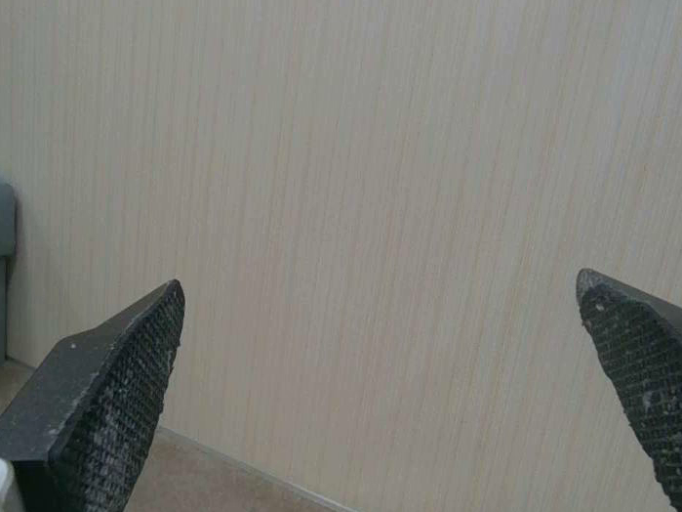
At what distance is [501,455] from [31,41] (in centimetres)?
90.1

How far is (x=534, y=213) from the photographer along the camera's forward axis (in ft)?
2.104

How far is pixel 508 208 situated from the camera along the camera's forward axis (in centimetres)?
63.9

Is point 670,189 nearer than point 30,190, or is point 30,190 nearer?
point 670,189

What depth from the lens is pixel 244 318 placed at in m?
0.775

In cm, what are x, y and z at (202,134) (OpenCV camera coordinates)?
(-20.9, -13.6, 72.0)

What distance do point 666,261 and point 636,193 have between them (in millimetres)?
75

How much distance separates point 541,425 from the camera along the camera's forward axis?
0.678 metres

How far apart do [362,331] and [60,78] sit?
0.577 meters

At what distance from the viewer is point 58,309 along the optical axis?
0.867 metres

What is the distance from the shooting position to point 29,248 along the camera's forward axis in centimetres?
85.5

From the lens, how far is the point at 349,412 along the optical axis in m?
0.747

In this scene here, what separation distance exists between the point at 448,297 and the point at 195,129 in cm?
42.1

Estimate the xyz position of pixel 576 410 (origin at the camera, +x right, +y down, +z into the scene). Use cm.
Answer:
(33.1, 16.4, 66.1)

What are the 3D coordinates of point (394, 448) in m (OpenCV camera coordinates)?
(0.084, 0.228, 0.736)

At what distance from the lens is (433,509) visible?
2.474 feet

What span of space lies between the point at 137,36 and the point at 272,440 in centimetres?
53.8

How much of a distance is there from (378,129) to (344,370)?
11.04 inches

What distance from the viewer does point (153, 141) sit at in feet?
2.446
